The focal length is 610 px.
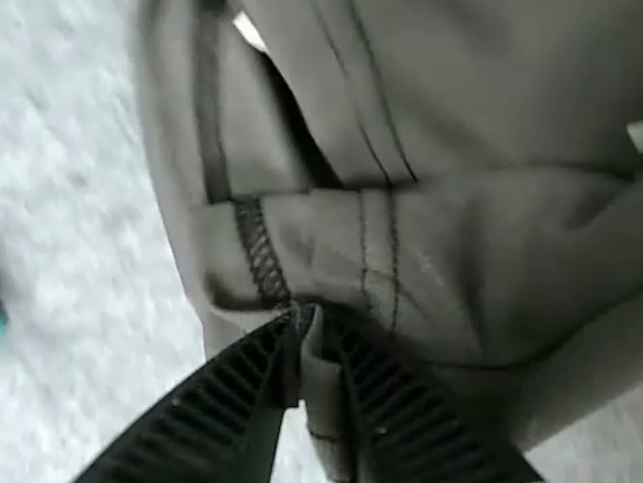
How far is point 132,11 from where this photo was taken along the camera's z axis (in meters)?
0.14

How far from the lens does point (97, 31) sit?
137 millimetres

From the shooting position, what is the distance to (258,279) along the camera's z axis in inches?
6.02

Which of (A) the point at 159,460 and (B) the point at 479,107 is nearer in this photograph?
(A) the point at 159,460

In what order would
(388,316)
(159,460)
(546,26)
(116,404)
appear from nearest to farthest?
(159,460) < (546,26) < (388,316) < (116,404)

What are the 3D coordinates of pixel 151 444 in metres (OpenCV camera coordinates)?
(-0.025, 0.030, 0.093)

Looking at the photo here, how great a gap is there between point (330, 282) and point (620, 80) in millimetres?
81

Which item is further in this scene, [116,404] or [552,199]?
[116,404]

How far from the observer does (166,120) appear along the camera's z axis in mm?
141

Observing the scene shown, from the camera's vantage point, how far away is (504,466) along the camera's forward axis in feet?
0.28

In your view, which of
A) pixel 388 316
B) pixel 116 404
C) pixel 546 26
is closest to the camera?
pixel 546 26

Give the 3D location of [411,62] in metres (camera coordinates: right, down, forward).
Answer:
(0.020, -0.040, 0.136)

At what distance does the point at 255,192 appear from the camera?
0.15 meters

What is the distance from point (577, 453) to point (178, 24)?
19.2 centimetres

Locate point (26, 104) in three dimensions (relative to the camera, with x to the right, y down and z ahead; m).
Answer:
(-0.069, -0.032, 0.147)

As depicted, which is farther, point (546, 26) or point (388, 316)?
point (388, 316)

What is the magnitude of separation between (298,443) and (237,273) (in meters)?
0.09

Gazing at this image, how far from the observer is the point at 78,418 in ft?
0.68

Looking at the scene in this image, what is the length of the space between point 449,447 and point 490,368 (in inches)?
3.09

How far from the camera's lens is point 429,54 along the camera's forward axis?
0.14m

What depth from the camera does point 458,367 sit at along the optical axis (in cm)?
16.4

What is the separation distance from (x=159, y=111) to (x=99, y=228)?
4.2 centimetres

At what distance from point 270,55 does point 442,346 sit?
0.08m
